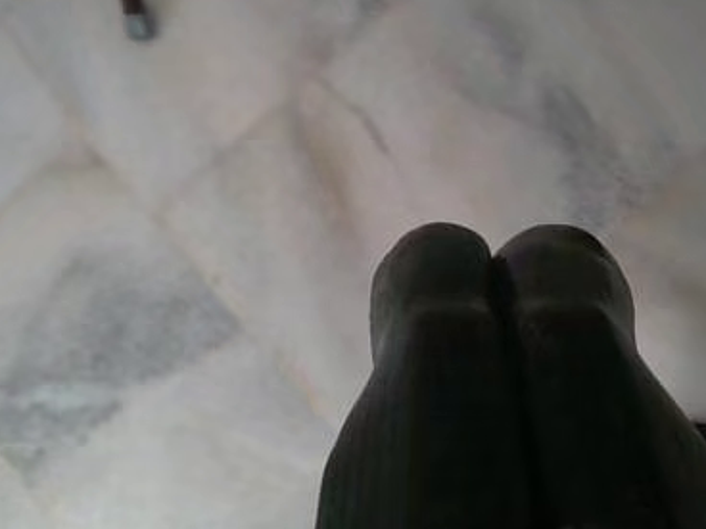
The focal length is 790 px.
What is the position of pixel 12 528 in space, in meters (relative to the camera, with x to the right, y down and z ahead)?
(-0.276, 0.214, 0.679)

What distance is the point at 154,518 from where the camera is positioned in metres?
0.655

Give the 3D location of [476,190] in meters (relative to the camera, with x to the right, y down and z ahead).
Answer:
(0.097, -0.058, 0.608)

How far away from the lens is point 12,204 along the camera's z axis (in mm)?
695

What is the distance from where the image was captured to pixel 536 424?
0.204 feet

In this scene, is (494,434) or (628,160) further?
(628,160)

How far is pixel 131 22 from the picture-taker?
65.6 cm

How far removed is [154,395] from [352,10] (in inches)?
13.90

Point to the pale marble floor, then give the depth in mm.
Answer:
[202, 192], 659 mm

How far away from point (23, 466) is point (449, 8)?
51.2cm

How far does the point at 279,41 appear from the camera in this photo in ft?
2.131

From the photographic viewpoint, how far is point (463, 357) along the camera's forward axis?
66 mm

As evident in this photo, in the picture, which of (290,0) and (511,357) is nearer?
(511,357)

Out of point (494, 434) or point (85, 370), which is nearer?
point (494, 434)

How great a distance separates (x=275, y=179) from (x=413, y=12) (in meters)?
0.176

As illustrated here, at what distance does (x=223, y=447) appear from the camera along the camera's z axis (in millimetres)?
645

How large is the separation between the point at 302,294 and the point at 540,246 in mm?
553

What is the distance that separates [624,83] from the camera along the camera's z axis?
0.589m
